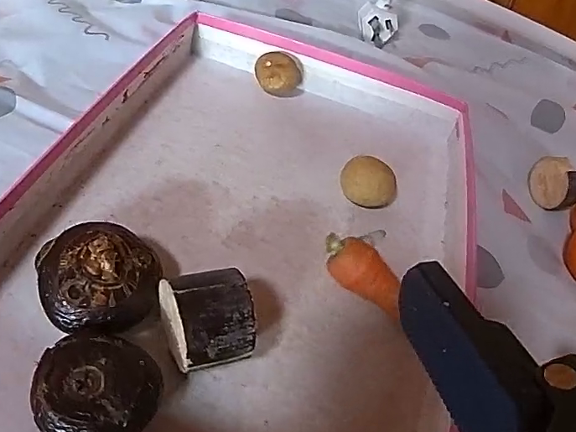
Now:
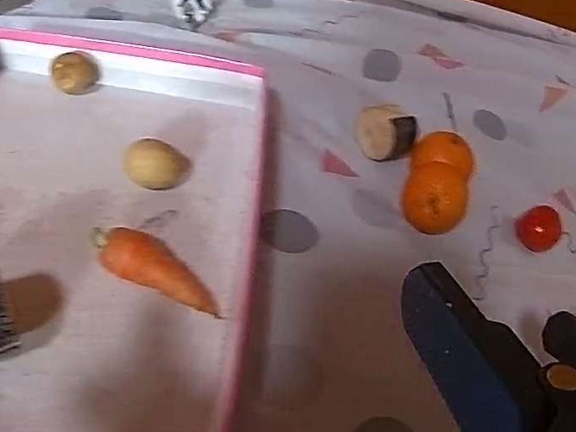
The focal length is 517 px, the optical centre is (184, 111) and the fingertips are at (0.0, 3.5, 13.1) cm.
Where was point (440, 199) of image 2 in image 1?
out of view
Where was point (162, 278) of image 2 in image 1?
[387, 297]
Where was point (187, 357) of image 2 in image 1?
[402, 382]
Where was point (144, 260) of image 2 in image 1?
[375, 277]
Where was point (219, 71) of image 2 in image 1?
[422, 98]
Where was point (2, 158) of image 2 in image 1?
[206, 150]
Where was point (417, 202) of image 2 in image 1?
out of view
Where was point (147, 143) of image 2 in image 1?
[369, 161]
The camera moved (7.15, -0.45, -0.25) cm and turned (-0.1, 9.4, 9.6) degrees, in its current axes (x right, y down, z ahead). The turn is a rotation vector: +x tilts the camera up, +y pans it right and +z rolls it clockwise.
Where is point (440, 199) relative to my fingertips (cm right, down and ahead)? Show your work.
Match in image 1: out of view, so can't triangulate
Estimated depth ≈ 24.2 cm
Right of the camera ≈ 13.3 cm
Down from the camera ≈ 4.6 cm
From the fingertips = (right, down, depth) − fingertips = (13.3, 4.6, 24.2) − (0.0, 3.5, 13.1) = (13.3, 1.1, 11.1) cm
Would closing now pinch that exact spot? no
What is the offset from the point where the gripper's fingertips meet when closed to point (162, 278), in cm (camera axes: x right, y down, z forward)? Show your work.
Match in image 1: (387, 297)
Lens distortion: too large to triangulate
Estimated depth ≈ 20.5 cm
Right of the camera ≈ -0.9 cm
Down from the camera ≈ 6.9 cm
From the fingertips = (right, down, depth) − fingertips = (-0.9, 6.9, 20.5) − (0.0, 3.5, 13.1) = (-0.9, 3.4, 7.4) cm
Would closing now pinch that exact spot? no
